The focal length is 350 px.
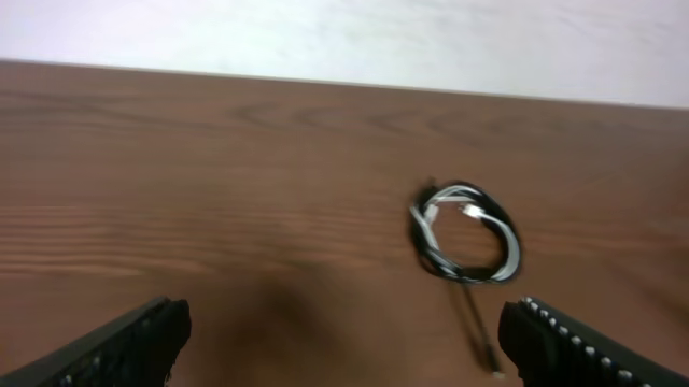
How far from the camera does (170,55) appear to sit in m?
0.508

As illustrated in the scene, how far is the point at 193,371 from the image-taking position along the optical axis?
0.865ft

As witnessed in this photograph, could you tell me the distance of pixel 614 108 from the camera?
70.5cm

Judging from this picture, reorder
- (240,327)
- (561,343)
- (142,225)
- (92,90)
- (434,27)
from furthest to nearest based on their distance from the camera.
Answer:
(434,27)
(92,90)
(142,225)
(240,327)
(561,343)

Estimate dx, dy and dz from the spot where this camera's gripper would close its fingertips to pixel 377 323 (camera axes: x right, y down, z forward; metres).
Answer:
(0.028, 0.083, 0.219)

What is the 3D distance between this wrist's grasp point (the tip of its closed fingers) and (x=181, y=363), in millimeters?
233

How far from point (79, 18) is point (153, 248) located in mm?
355

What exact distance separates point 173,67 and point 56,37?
0.475 feet

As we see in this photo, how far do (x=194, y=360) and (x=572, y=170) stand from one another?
1.820ft

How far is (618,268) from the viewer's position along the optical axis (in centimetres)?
40.7

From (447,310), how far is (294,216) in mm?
181

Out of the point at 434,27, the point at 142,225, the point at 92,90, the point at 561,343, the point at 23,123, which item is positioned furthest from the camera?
the point at 434,27

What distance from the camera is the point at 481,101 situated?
0.627 m

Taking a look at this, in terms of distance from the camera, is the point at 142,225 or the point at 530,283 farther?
the point at 530,283

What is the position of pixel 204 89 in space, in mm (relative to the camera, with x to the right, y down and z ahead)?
(-208, -152, 507)

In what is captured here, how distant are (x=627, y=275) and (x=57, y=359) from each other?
1.680 ft

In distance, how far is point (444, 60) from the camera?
22.91 inches

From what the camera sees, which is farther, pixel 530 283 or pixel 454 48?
pixel 454 48

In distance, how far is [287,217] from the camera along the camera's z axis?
1.235 ft

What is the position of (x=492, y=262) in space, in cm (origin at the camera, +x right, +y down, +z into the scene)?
(15.9, 7.6, 38.2)

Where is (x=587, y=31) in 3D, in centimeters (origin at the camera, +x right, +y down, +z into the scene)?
(40.6, -27.4, 58.4)

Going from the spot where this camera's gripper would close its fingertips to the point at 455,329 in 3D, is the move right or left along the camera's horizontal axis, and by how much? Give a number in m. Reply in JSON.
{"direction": "right", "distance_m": 0.102}

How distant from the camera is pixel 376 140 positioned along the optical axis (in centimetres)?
49.5

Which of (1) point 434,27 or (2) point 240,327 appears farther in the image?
(1) point 434,27

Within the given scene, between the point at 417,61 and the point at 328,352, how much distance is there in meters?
0.471

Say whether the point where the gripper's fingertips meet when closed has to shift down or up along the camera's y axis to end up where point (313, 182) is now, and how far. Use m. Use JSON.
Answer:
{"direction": "up", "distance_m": 0.048}

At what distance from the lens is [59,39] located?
1.546ft
